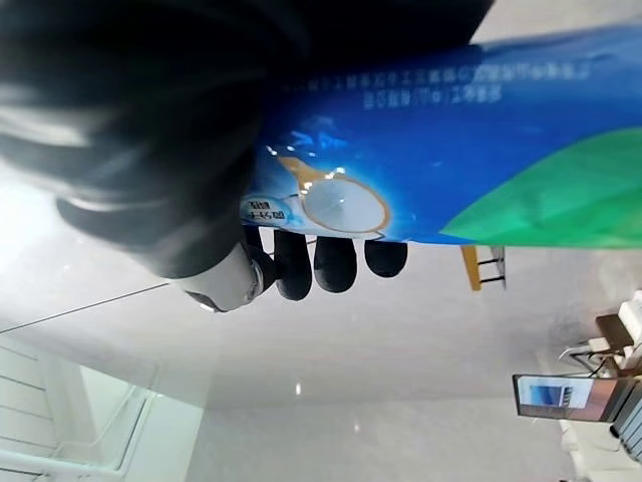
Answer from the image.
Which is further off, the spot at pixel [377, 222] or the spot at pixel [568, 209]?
the spot at pixel [377, 222]
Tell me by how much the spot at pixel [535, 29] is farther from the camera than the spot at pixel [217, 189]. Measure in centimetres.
26.9 centimetres
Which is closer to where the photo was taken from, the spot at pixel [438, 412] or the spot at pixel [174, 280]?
the spot at pixel [174, 280]
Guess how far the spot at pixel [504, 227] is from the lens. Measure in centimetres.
9.3 centimetres
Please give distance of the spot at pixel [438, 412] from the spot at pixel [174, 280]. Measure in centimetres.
144.1 centimetres
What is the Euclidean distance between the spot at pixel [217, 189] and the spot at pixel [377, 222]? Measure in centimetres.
5.5 centimetres
